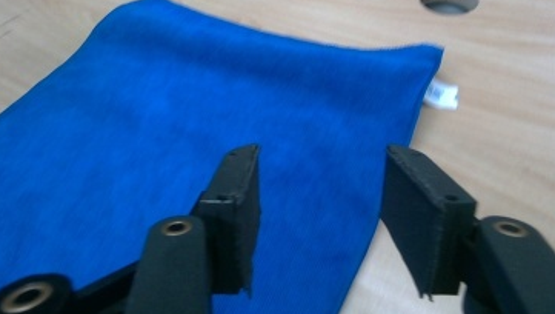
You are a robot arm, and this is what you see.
In camera coordinates, pixel <106, 140> has a depth of twenty-four centimetres.
Going straight from the small white tag at <442, 94> to the blue cloth at <166, 150> covers nineteen centimetres.
The z-distance from the camera to pixel <68, 140> is twenty-five centimetres.
Compared with pixel <418, 100>, pixel <39, 136> is farther from the lens by four centimetres.
The distance from the camera to the blue cloth at <166, 150> comes out to twenty-three centimetres.
The range from the camera to pixel <105, 148> is twenty-four centimetres.
Pixel <154, 23> and pixel <105, 148> sit about fourteen centimetres from each other.
